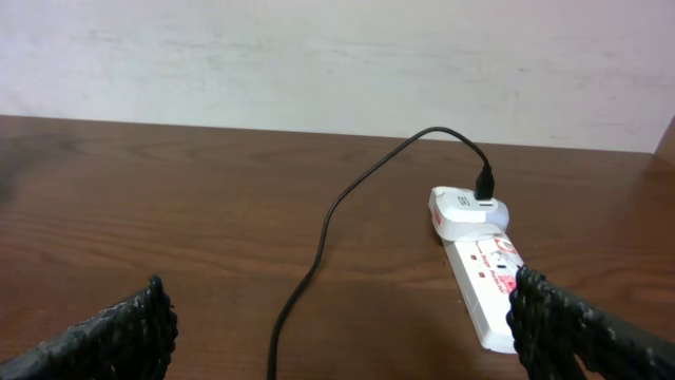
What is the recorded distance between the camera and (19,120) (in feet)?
1.984

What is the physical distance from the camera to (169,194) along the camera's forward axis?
43.0 cm

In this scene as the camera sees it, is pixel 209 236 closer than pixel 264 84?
Yes

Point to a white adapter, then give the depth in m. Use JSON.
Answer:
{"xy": [464, 207], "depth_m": 0.338}

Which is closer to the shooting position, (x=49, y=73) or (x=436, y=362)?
(x=436, y=362)

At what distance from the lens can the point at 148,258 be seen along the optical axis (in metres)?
0.335

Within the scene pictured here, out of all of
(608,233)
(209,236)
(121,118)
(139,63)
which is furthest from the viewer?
(121,118)

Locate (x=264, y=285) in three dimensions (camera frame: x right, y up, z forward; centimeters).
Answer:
(-6.4, -8.8, 31.2)

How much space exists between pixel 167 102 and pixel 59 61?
180 millimetres

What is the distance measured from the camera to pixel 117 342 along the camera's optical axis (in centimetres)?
7.4

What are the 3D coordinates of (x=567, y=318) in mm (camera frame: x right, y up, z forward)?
(50, -28, 73)

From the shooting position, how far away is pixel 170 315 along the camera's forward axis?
0.313 ft

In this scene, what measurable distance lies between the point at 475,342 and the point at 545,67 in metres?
0.476

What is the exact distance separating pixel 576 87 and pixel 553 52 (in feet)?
0.251

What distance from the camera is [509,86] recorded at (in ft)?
1.840

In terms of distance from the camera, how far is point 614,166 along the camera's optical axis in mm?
556

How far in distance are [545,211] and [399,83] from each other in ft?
0.954

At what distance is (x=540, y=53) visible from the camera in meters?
0.534
